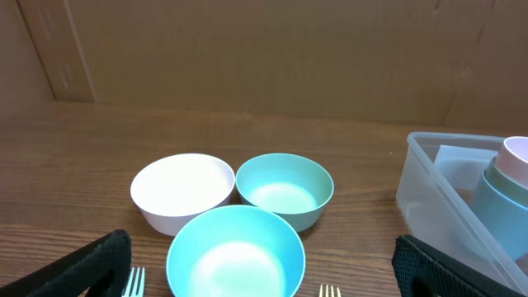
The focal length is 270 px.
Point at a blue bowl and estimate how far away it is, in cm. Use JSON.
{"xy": [235, 258], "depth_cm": 27.7}
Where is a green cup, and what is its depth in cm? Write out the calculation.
Position in the image: (285, 184)
Endpoints: (244, 163), (323, 206)
Span in pixels = √((323 − 244)² + (206 − 163)²) = 90 px
True span ≈ 11.7 cm
Depth = focal length × true span ÷ span in pixels = 270 × 11.7 ÷ 90 = 35.1 cm
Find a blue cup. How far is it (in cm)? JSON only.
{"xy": [501, 214], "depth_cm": 25.8}
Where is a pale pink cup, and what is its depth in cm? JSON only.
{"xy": [512, 157], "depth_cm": 24.1}
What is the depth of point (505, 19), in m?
0.49
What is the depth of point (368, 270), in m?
0.28
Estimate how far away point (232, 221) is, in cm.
28.5
